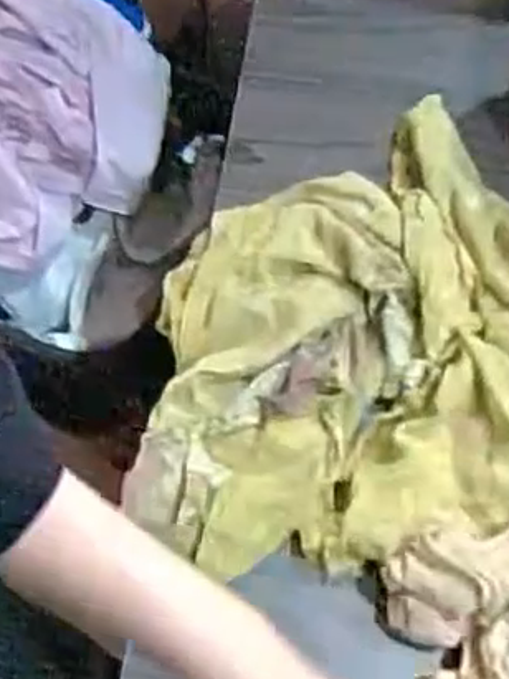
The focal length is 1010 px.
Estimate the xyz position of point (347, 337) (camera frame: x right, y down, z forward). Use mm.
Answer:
(63, -1, 698)

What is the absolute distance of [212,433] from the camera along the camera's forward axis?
2.167 feet

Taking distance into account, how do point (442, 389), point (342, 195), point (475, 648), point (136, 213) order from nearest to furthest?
point (475, 648)
point (442, 389)
point (342, 195)
point (136, 213)

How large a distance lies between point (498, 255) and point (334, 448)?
170 millimetres

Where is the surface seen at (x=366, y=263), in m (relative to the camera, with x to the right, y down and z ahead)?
(0.075, -0.052, 0.699)

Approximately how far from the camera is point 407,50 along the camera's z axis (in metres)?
0.844

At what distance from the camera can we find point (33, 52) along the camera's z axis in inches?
38.01

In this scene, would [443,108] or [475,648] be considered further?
[443,108]

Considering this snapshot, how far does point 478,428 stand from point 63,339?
0.531 m

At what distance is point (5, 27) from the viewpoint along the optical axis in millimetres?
959

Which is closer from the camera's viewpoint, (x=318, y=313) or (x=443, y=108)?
(x=318, y=313)

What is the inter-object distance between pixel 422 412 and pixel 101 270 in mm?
500

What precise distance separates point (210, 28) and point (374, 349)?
55.9 centimetres

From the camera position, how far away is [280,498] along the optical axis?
64.9 centimetres

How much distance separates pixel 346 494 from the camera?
0.681 meters

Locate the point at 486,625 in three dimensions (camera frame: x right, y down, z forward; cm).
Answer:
(13.5, 16.7, 60.9)

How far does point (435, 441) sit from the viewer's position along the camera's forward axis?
653 millimetres

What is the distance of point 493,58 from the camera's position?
81.9 centimetres

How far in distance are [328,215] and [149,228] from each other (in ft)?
1.200

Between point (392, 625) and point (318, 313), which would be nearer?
point (392, 625)

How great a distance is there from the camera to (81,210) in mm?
1062

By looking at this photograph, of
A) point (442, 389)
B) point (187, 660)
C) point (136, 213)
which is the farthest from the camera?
point (136, 213)

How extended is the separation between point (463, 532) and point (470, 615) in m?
0.049
